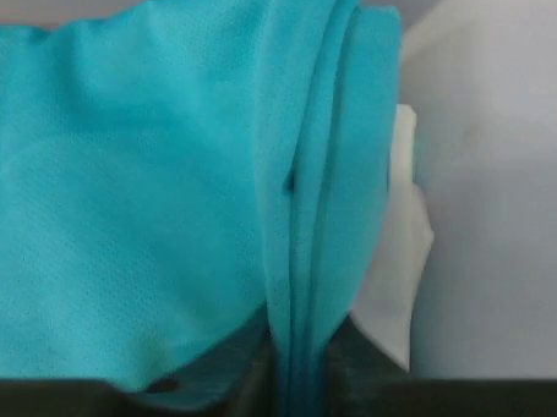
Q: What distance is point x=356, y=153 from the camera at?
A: 12.4 centimetres.
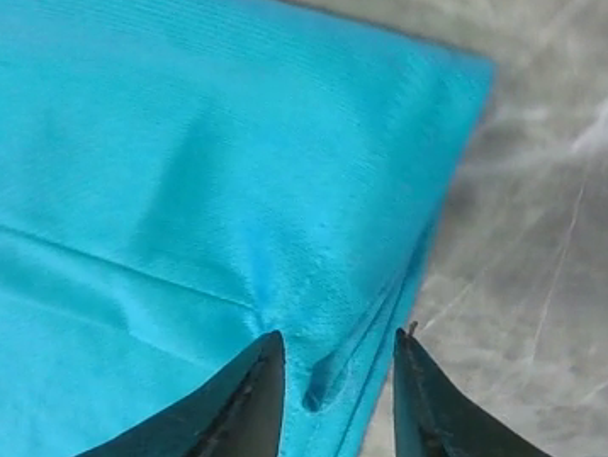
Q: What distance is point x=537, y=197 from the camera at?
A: 17.0 centimetres.
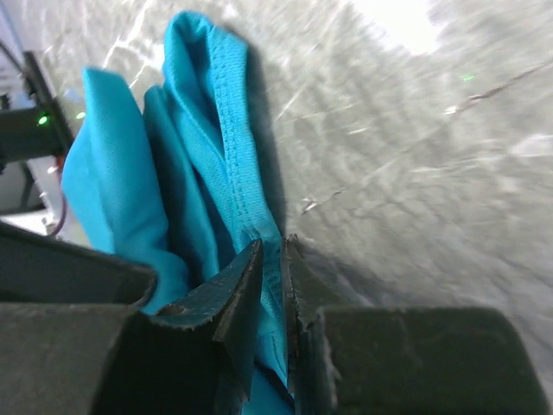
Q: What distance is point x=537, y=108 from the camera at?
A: 7.1 centimetres.
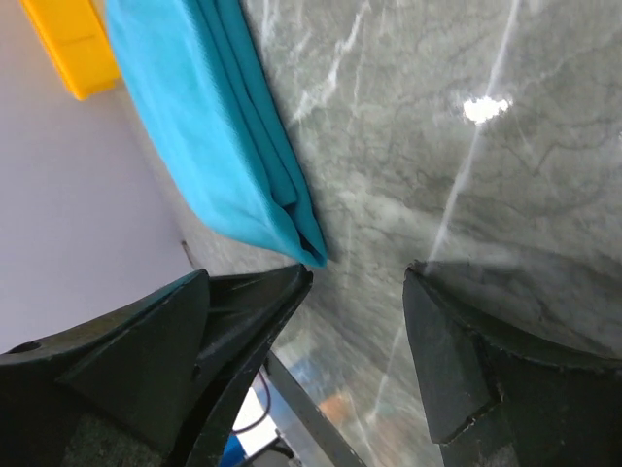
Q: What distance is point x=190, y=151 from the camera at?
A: 25.0 centimetres.
